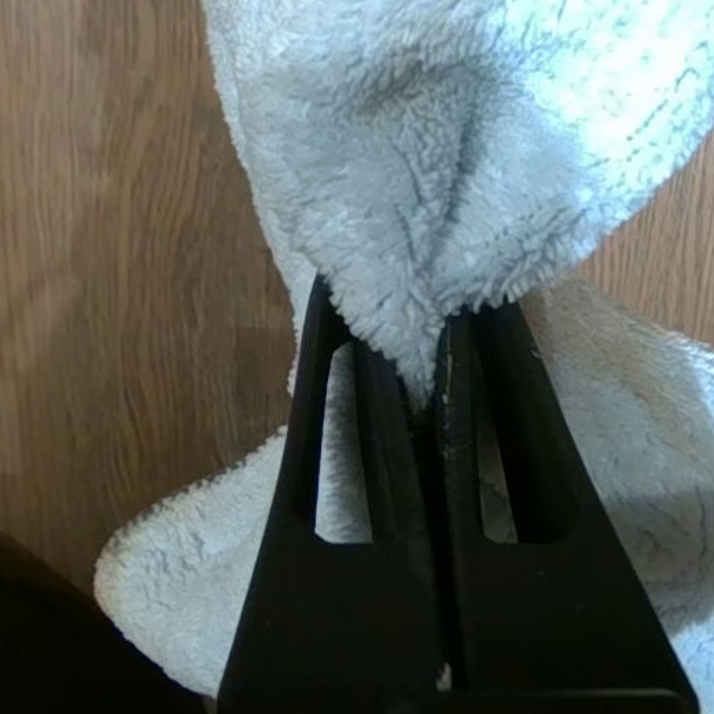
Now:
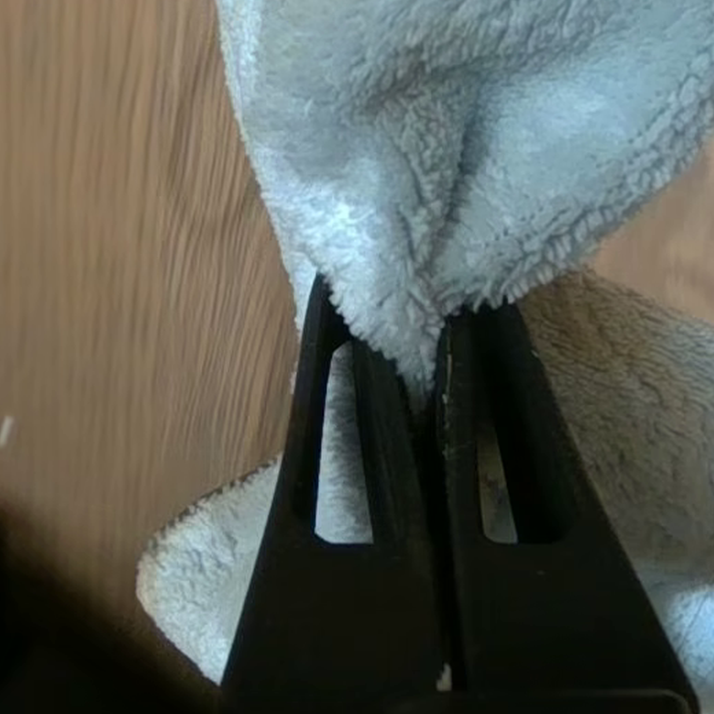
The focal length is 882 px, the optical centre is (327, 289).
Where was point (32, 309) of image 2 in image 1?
out of view
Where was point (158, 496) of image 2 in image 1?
[50, 404]
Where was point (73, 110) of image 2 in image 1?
out of view
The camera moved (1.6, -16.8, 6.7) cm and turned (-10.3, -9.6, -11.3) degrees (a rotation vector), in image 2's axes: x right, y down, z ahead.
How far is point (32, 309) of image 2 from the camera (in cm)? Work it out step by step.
Same point in image 1: out of view, so can't triangulate
Estimated depth ≈ 45.0 cm
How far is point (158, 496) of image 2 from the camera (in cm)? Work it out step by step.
Same point in image 1: (50, 404)
Lens distortion: small
Without the rotation = (50, 404) rotated by (10.3, 9.6, 11.3) degrees = (205, 204)
Parallax in y = 204 − 496 = -292 px
Pixels from centre = 204 − 289 = -85 px
Depth = (focal length × move down − pixels from centre × move ahead) / parallax = (882 × (-16.8) − (-85) × 6.7) / (-292) = (-14817.6 − (-569.5)) / (-292) = -14248.1 / (-292) = 48.8 cm
